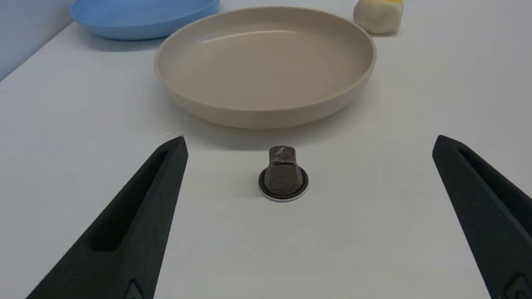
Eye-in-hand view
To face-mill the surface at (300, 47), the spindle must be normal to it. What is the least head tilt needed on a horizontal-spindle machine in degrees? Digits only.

84

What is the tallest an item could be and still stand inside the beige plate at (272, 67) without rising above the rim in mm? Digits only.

28

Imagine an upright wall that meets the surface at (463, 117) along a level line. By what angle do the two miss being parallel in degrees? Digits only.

90

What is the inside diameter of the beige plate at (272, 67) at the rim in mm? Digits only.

200

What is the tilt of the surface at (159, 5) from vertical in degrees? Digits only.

84

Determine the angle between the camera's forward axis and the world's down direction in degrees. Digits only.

48

